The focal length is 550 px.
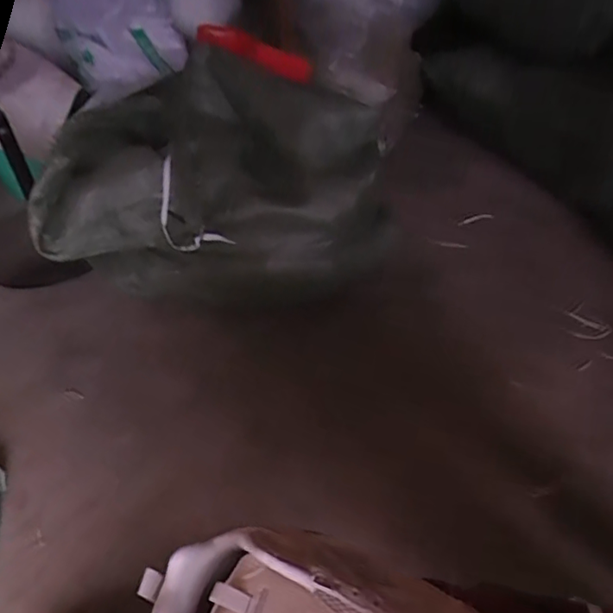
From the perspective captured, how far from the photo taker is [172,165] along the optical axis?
1.059 meters

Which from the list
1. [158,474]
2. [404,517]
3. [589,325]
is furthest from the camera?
[589,325]

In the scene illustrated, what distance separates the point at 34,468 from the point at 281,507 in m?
0.457

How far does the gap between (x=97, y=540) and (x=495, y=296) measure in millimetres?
970

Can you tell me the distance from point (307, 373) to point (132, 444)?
40.4 cm

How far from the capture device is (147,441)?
1051 mm

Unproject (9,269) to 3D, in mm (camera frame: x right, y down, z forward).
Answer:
(-798, -99, 1474)

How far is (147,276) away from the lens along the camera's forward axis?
123.5 cm

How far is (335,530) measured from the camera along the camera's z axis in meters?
0.929

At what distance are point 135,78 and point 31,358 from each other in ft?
2.913

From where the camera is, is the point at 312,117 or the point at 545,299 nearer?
the point at 312,117

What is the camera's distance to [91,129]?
1.040 meters

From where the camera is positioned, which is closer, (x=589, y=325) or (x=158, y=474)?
(x=158, y=474)

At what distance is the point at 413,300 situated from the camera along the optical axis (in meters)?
1.272

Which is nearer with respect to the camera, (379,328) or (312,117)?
(312,117)

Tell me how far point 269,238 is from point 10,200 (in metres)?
1.072

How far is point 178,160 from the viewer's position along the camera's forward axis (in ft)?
3.467

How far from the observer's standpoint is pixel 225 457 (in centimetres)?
109.1

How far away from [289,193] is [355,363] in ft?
1.310

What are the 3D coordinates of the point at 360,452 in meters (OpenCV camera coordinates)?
(0.106, 0.286, 1.072)

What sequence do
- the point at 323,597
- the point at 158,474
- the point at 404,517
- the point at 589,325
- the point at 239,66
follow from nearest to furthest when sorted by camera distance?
the point at 323,597
the point at 404,517
the point at 158,474
the point at 239,66
the point at 589,325

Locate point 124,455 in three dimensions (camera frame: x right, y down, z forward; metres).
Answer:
(-0.338, 0.277, 1.019)

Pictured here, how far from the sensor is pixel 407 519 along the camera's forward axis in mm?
899
